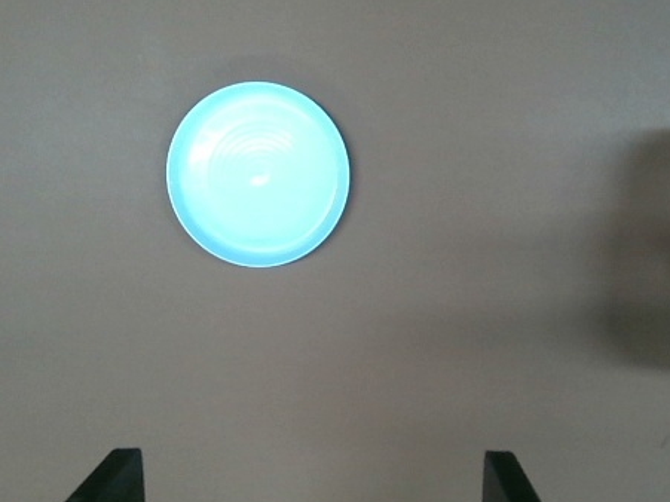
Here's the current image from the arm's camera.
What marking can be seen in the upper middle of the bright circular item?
Faint curved lines

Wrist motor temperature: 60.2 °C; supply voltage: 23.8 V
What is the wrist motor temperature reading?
The wrist motor temperature is 60.2 °C.

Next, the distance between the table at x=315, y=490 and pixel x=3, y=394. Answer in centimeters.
36.6

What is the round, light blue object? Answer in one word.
Plate

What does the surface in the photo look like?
Plain, smooth and grey

